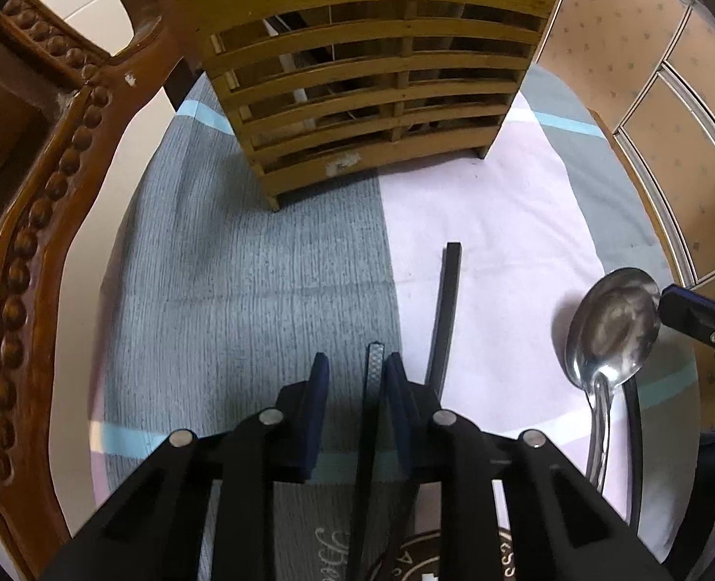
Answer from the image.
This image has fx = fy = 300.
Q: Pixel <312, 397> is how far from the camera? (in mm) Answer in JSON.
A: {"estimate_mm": 95}
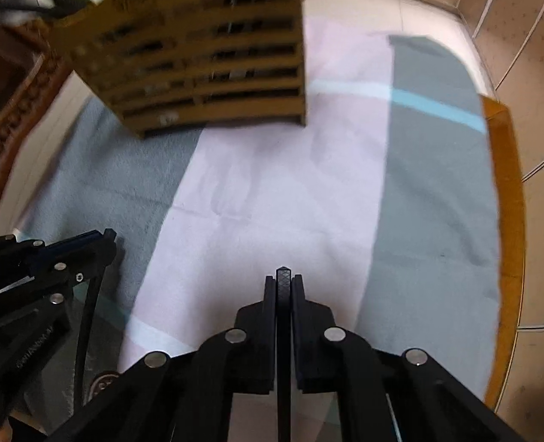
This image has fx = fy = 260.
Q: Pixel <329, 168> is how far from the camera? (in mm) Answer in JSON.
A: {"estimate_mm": 163}
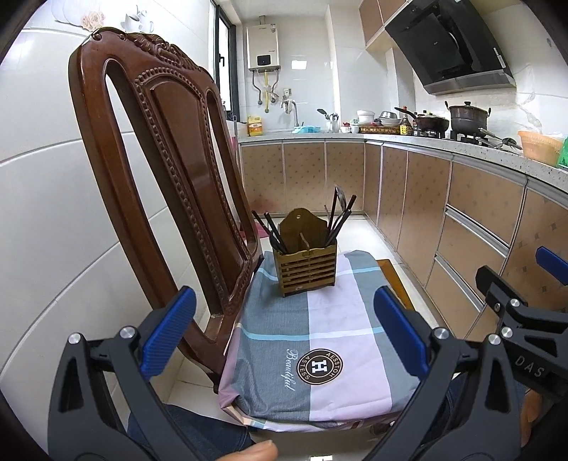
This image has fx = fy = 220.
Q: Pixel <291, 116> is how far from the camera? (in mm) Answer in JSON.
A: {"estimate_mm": 2169}
